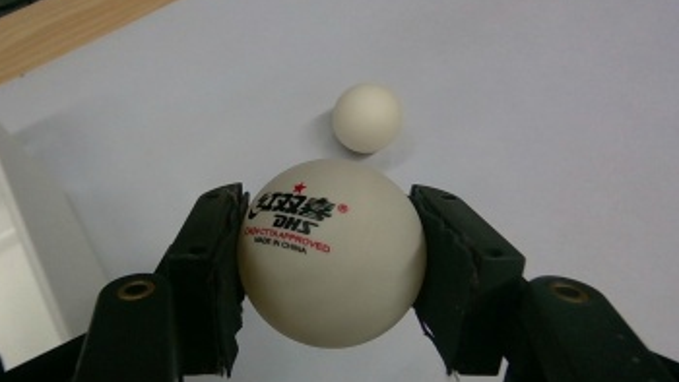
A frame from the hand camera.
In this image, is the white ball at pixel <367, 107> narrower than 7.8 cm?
Yes.
